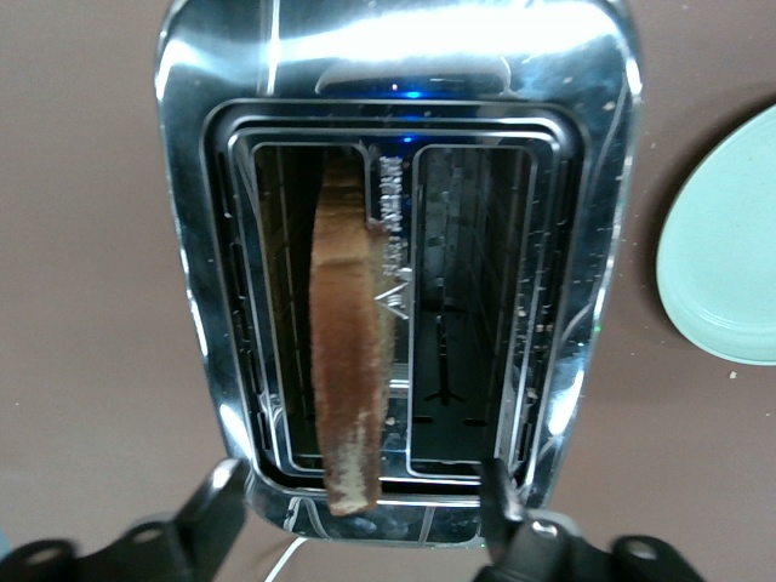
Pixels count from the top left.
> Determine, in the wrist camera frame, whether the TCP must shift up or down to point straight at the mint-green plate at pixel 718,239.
up
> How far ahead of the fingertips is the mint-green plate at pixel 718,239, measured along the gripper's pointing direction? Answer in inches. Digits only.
6.8
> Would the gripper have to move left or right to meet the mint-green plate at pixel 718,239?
right
